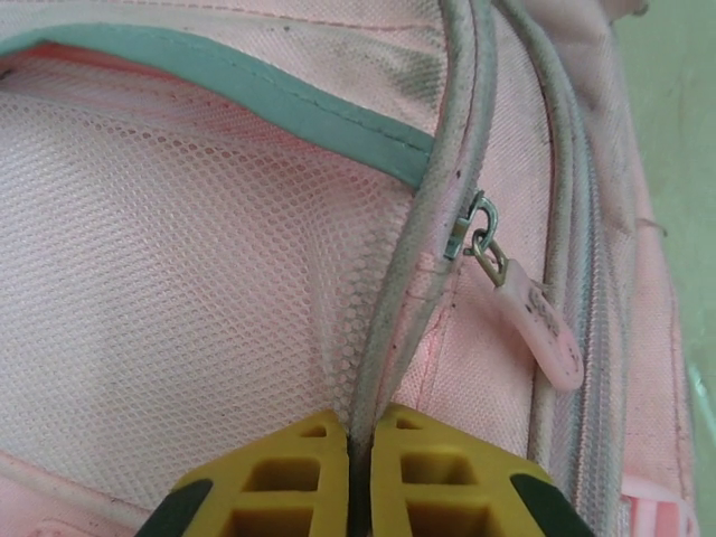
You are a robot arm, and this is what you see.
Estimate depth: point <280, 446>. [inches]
3 inches
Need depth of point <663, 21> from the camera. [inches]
7 inches
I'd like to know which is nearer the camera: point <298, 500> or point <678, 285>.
point <298, 500>
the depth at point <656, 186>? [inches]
6 inches
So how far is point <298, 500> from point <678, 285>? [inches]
6 inches
